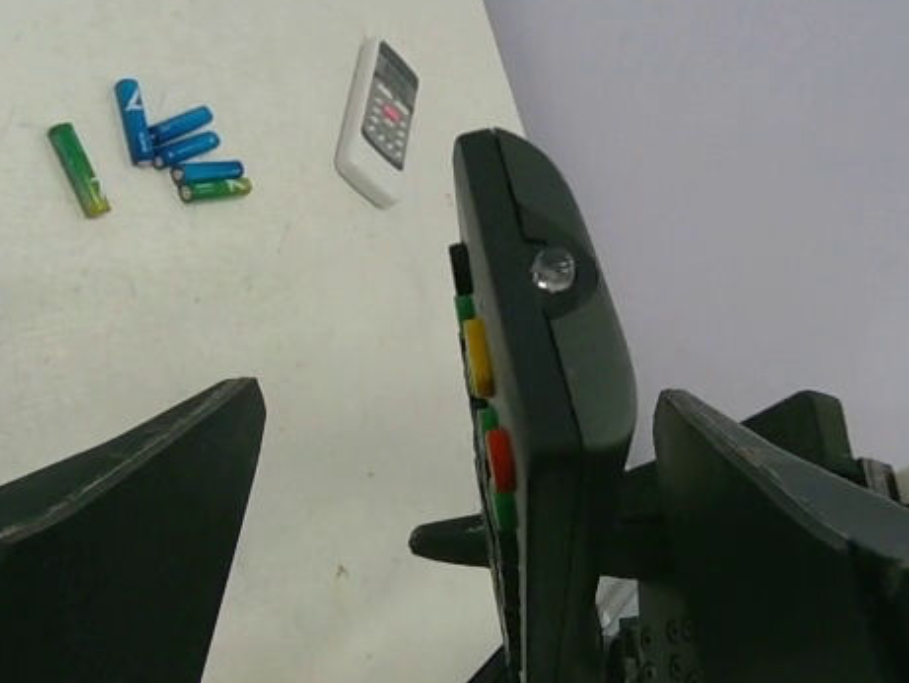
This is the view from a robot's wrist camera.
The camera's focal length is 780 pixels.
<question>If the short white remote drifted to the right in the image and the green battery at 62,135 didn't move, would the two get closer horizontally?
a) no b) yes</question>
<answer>a</answer>
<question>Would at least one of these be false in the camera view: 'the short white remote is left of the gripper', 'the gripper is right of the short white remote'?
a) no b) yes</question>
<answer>a</answer>
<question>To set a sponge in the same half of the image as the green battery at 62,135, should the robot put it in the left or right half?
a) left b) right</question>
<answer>a</answer>
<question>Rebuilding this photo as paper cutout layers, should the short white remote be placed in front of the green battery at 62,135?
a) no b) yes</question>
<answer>a</answer>
